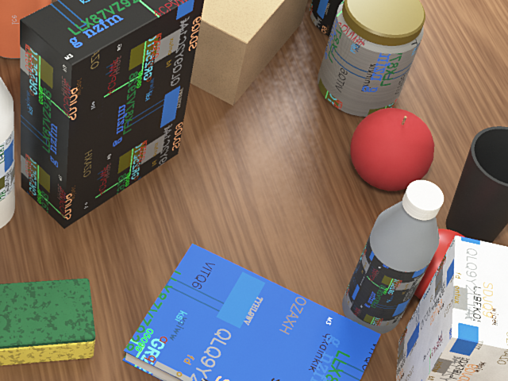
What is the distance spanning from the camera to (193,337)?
2.973 ft

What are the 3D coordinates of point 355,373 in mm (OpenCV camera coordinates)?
(86, 155, 911)

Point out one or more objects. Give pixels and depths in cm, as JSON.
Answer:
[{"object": "cup", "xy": [482, 191], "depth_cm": 96.6}, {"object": "book", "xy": [244, 330], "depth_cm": 91.9}]

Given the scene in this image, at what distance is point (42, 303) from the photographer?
883 millimetres

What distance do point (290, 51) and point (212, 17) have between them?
14.4cm

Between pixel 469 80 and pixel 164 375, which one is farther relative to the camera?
pixel 469 80

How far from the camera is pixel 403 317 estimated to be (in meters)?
0.97

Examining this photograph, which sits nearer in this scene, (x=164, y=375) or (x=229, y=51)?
(x=164, y=375)

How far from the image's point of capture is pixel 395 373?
0.94 meters

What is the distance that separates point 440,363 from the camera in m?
0.80

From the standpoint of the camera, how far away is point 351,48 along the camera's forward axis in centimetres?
105.3

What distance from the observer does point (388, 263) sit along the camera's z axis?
2.879ft

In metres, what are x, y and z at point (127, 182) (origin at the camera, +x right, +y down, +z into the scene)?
(-0.119, -0.008, 1.006)

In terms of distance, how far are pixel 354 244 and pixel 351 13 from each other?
0.22m

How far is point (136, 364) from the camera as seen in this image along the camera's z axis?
0.90 metres

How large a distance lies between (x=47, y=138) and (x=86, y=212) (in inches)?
4.14

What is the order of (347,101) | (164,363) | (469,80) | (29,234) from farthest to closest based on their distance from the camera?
(469,80)
(347,101)
(29,234)
(164,363)

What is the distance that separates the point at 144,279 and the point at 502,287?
12.58 inches
